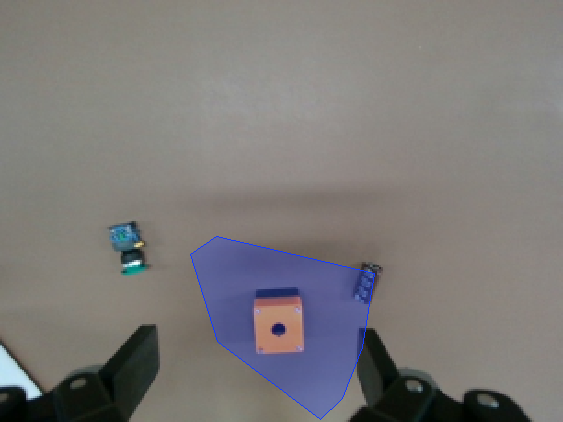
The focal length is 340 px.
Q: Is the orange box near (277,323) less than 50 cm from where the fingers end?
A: yes
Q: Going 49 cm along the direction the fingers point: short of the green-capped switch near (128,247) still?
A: no
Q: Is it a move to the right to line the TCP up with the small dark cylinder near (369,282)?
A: yes
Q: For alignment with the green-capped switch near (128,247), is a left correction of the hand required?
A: yes
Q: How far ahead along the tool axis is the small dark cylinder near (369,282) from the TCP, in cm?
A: about 36.4 cm
